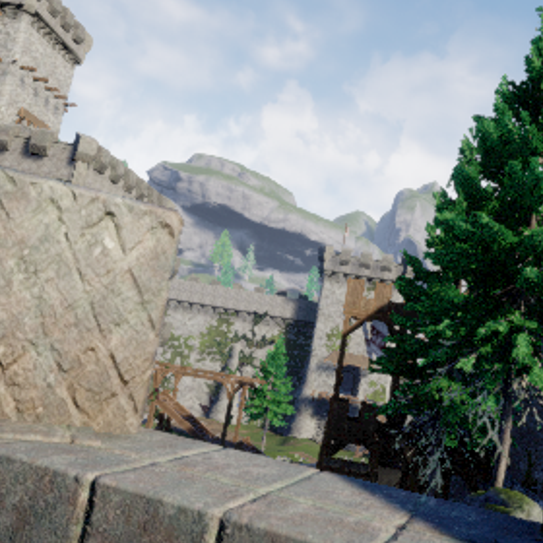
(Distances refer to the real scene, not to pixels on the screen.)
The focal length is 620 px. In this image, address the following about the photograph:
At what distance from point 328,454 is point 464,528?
39723 mm

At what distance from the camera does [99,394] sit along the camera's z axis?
107 inches

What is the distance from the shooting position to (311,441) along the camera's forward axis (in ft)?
228

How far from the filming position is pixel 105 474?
6.70 feet

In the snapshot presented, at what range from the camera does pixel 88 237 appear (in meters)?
2.71

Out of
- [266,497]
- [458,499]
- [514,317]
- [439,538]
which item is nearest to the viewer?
[439,538]

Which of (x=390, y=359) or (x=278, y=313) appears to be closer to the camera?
(x=390, y=359)

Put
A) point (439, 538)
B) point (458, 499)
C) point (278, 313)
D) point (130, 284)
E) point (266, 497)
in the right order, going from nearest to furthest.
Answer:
point (439, 538) < point (266, 497) < point (130, 284) < point (458, 499) < point (278, 313)

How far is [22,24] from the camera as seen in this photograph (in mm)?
55496

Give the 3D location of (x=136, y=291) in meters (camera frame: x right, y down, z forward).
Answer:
(-0.58, 0.08, 2.78)

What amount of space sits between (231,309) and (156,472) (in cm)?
7746

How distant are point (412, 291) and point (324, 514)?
18.8 meters

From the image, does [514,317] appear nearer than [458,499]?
Yes

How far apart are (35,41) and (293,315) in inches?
1632

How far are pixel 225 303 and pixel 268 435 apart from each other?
17.0 meters

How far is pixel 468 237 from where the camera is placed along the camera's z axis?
51.3 feet

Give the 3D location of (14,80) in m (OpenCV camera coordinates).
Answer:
(-22.27, -16.83, 55.55)

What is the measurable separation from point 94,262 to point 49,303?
0.79ft

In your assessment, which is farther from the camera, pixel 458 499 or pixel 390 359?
pixel 458 499

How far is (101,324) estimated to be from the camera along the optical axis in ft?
8.94

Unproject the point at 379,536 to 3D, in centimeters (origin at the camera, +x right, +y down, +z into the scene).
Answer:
(31, 76, 180)

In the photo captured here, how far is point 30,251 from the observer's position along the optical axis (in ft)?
8.63

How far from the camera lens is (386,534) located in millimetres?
1843
